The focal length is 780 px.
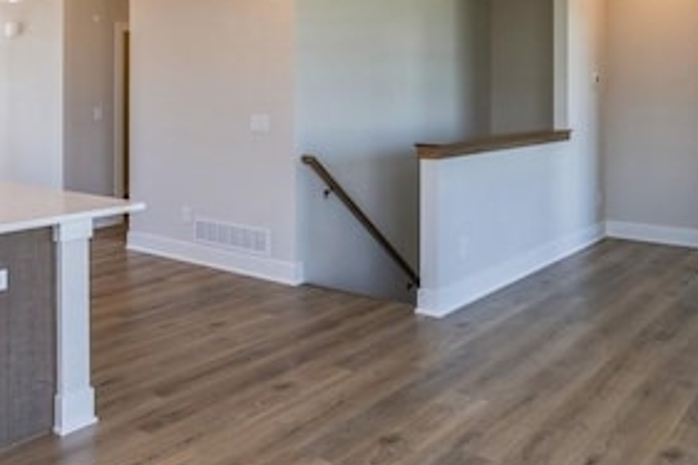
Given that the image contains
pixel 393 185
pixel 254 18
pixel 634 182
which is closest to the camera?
pixel 254 18

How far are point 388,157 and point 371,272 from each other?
39.3 inches

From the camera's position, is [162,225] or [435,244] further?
[162,225]

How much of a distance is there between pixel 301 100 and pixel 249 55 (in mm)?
553

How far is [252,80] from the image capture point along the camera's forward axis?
229 inches

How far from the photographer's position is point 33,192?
3634 millimetres

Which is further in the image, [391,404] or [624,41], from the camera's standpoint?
[624,41]

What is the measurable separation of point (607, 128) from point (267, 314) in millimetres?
4538

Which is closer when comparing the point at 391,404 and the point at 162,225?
the point at 391,404

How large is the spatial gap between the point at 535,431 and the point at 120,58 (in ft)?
19.4

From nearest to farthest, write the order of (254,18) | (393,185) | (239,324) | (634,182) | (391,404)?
(391,404) < (239,324) < (254,18) < (393,185) < (634,182)

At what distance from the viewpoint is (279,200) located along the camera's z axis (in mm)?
5841

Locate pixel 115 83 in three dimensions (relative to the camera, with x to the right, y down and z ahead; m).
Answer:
(-2.46, -1.56, 7.80)

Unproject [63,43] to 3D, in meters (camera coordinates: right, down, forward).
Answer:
(-2.84, -1.86, 7.25)

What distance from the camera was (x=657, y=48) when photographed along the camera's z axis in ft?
25.2

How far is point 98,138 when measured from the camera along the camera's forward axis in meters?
7.70

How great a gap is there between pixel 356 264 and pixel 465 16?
10.2ft

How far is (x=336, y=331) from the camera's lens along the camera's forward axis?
15.8 feet

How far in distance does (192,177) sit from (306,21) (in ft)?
5.28

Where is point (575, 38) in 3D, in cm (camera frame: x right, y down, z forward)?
(196, -173, 705)

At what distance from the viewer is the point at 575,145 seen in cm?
731

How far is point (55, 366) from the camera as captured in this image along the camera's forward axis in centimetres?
325

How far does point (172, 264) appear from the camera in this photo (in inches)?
244
